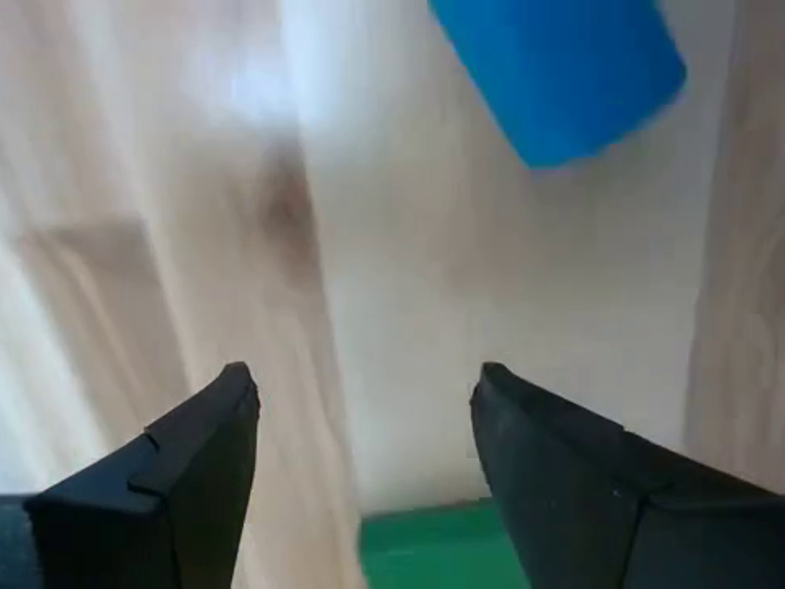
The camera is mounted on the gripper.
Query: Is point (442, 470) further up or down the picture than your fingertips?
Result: Down.
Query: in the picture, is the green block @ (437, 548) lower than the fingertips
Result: Yes.
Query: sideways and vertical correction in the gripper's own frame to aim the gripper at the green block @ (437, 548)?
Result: Right: 2.5 centimeters; down: 6.4 centimeters.
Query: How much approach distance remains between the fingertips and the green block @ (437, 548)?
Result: 2.2 centimeters.
